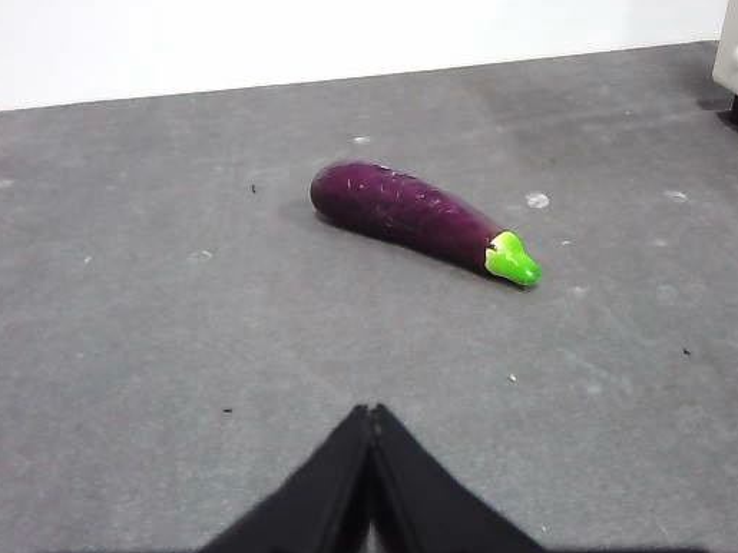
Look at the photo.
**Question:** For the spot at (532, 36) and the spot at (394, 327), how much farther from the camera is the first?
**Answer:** 38.4 cm.

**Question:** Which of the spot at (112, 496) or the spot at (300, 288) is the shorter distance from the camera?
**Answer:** The spot at (112, 496).

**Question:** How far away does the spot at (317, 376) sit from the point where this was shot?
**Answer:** 31.4 cm.

